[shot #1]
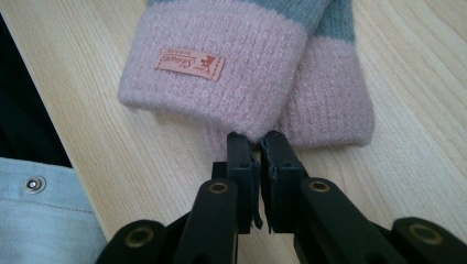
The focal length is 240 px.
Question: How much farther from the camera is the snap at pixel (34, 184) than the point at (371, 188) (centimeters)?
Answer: 2.7

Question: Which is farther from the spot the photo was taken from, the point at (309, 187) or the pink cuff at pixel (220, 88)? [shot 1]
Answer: pink cuff at pixel (220, 88)

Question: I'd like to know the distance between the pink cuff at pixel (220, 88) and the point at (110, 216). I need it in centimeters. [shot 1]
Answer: 9.3

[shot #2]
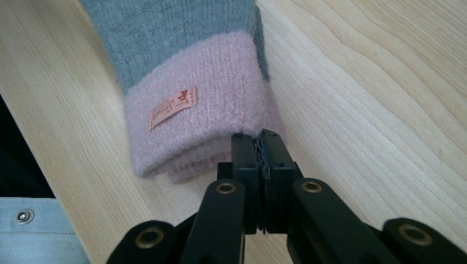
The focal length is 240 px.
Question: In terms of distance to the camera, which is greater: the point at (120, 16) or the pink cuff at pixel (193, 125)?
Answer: point at (120, 16)

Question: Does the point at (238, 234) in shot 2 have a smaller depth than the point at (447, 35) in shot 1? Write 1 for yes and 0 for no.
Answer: 1

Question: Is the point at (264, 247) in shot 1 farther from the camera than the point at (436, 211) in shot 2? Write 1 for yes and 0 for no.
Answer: 0

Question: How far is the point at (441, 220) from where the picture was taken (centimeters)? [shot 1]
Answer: 11.4

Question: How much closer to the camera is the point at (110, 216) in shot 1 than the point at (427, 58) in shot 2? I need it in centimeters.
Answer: 3.3

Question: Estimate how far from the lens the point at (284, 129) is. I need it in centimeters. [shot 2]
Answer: 16.2

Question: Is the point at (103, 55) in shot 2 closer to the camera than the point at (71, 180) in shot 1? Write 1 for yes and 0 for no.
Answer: 0

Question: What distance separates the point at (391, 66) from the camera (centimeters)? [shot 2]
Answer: 16.5

